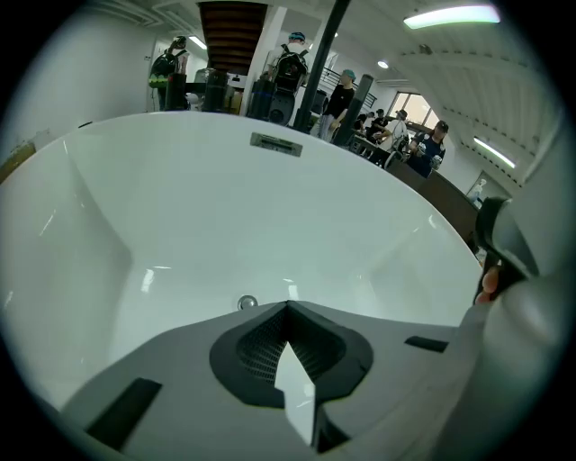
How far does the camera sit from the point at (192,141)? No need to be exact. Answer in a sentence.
It's 218mm away.
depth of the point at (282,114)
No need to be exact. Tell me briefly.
Roughly 1221mm.
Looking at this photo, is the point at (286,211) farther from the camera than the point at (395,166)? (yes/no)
no
